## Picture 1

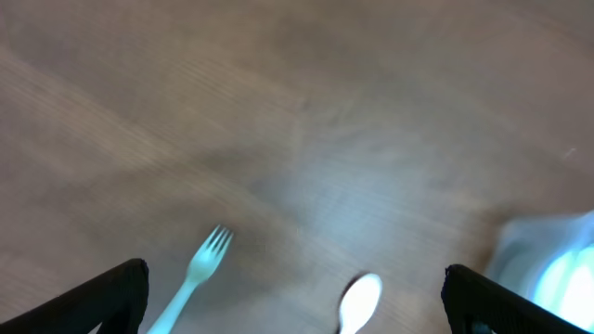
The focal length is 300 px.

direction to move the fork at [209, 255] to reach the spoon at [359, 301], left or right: right
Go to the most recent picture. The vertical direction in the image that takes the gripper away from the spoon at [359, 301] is up.
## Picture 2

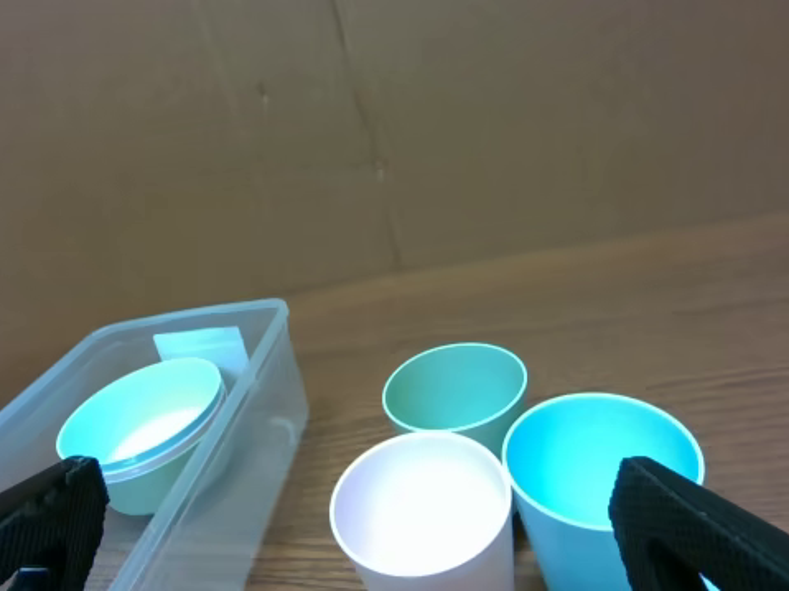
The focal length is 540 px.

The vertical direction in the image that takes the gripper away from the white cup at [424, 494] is up.
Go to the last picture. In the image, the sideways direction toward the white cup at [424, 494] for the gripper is right.
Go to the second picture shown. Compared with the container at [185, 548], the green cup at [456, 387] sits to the right in the photo.
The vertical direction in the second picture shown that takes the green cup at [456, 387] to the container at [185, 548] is down.
